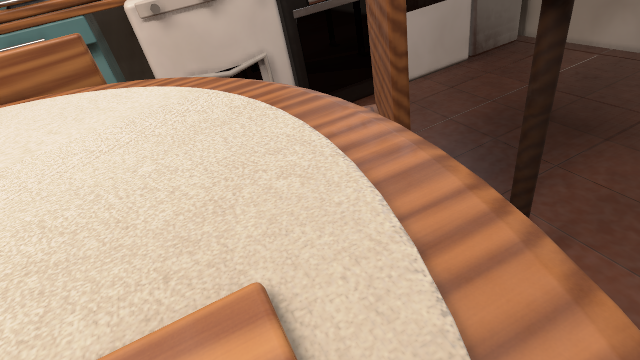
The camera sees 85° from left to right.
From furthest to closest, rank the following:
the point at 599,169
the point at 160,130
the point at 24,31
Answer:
the point at 24,31 → the point at 599,169 → the point at 160,130

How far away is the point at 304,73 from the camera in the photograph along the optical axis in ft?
7.055

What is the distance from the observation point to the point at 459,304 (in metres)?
0.238

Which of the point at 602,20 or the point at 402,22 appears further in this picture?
the point at 602,20

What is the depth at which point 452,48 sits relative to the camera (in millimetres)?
2556

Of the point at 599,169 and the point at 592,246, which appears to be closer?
the point at 592,246

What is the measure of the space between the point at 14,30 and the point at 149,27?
613 mm

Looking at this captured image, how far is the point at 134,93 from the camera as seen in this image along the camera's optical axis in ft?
2.490

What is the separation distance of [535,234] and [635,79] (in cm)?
240.6

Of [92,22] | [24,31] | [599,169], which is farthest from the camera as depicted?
[92,22]

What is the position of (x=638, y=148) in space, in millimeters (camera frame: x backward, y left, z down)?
(-1493, -1351, -134)

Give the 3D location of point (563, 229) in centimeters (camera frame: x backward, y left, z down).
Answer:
(-121.7, -84.2, 17.1)

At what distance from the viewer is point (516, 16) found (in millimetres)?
2682

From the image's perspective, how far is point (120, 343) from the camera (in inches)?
9.64

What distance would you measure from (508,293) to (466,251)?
43mm

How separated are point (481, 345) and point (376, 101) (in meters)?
1.047

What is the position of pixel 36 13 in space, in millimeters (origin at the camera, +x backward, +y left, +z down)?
(-1690, 1361, -799)

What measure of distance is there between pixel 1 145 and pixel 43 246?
0.427 m

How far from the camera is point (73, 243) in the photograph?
351mm

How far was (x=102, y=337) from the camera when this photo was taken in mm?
252

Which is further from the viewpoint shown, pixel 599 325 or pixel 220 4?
pixel 220 4

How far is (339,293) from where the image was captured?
0.247 m

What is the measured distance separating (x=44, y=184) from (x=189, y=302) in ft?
1.158
